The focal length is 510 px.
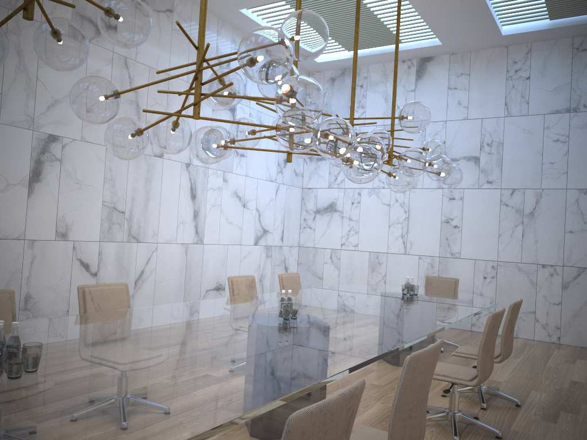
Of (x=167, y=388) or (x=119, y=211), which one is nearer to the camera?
(x=167, y=388)

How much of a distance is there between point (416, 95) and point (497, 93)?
1459 mm

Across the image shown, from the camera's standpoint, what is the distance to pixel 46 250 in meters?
5.99

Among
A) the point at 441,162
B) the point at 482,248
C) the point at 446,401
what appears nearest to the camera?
the point at 446,401

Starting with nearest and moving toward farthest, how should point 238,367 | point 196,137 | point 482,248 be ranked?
1. point 238,367
2. point 196,137
3. point 482,248

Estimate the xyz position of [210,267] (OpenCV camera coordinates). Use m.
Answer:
(-1.39, 0.79, 8.46)

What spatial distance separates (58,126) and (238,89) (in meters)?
3.46

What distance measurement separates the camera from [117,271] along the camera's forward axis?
6.87 m

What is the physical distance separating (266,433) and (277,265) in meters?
6.55

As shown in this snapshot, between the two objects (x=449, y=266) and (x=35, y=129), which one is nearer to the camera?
(x=35, y=129)

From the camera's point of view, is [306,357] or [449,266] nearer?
[306,357]

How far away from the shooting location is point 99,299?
4084 millimetres

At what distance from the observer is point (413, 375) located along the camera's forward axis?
2292 mm

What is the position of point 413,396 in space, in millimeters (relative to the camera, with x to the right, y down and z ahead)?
(560, 825, 2371)

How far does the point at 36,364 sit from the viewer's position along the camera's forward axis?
7.11ft

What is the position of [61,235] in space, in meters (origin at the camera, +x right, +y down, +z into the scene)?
(-2.81, 0.19, 6.14)

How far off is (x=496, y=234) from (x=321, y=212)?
11.4 feet

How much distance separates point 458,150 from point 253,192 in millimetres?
3805

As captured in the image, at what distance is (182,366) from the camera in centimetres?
241

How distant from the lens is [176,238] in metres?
7.78

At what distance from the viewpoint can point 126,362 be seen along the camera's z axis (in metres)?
2.41

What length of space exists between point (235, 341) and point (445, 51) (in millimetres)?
7943

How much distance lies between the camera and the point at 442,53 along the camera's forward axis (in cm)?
938
